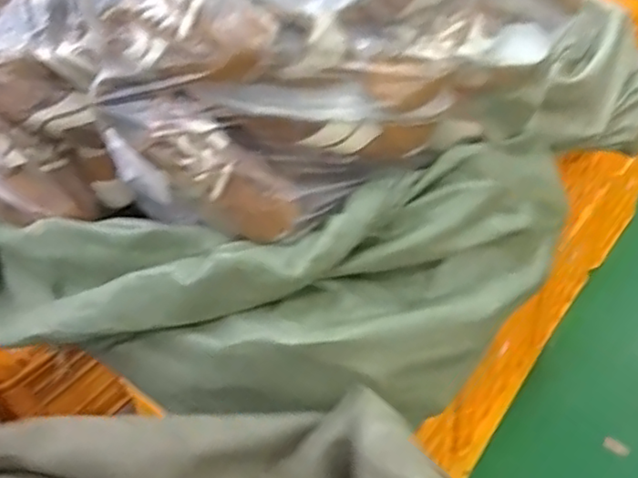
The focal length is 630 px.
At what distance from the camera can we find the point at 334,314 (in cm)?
59.2

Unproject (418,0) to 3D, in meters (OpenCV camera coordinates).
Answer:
(0.094, -0.220, 0.576)

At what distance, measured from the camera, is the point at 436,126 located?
588 millimetres

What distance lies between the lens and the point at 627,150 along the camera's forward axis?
1217mm

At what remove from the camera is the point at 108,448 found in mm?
441

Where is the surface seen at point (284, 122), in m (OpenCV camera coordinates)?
(-0.028, -0.103, 0.564)

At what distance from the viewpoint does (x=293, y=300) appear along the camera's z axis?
23.41 inches

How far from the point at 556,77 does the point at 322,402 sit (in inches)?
28.31

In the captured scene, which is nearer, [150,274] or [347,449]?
[347,449]

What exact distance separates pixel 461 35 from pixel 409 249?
208 mm

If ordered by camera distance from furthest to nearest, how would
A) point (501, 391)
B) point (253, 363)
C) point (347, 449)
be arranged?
point (501, 391), point (253, 363), point (347, 449)

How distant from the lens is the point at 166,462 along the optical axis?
17.95 inches

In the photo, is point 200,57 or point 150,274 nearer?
point 200,57

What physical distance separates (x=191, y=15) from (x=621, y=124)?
958 mm

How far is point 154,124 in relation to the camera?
572 mm

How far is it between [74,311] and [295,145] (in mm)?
266

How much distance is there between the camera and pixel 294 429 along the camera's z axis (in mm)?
537

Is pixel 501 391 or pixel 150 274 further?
pixel 501 391

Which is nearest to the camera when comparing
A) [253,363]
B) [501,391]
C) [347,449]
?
[347,449]

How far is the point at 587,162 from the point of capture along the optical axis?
150.1 cm

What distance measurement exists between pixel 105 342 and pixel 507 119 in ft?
1.678

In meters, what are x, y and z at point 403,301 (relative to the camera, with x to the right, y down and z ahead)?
(0.087, 0.064, 0.624)

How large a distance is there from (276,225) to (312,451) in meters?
0.200
